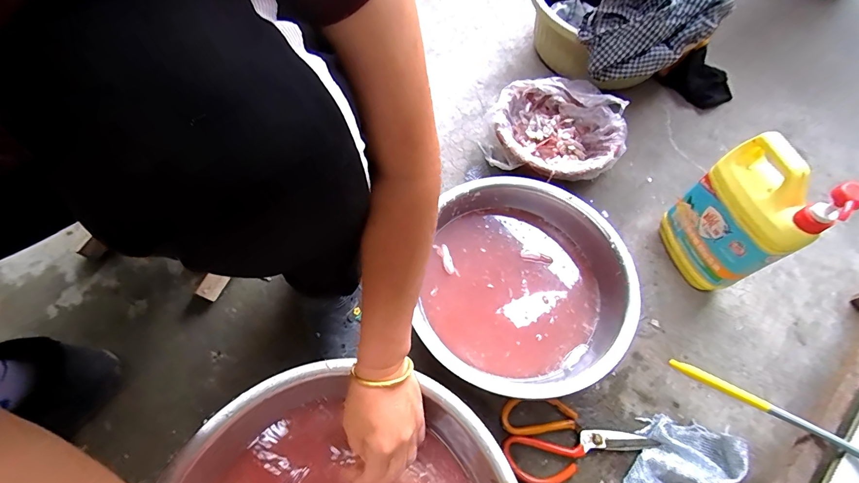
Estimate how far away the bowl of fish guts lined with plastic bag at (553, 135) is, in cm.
69.7
